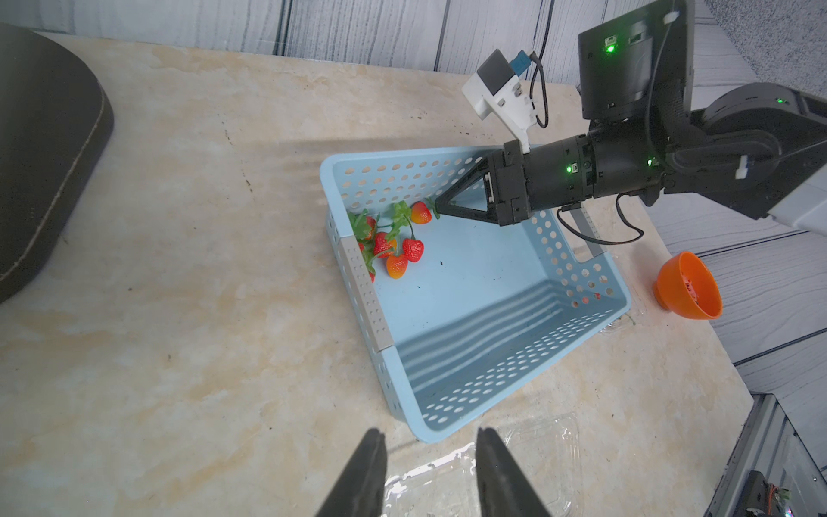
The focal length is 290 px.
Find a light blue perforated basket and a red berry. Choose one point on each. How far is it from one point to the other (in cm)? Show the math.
Light blue perforated basket: pixel (498, 302), depth ≈ 34.4 cm
Red berry: pixel (411, 246), depth ≈ 29.3 cm
Offset across the image ≈ 11.6 cm
Depth offset = 34.4 − 29.3 = 5.1 cm
Total distance = √(offset across the image² + depth offset²) = √(11.6² + 5.1²) = 12.7 cm
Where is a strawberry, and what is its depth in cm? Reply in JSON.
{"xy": [420, 214], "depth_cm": 31.4}
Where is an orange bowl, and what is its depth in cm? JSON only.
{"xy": [687, 293], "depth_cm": 44.3}
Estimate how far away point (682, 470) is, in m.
0.395
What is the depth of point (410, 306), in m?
0.294
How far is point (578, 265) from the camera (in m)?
0.354
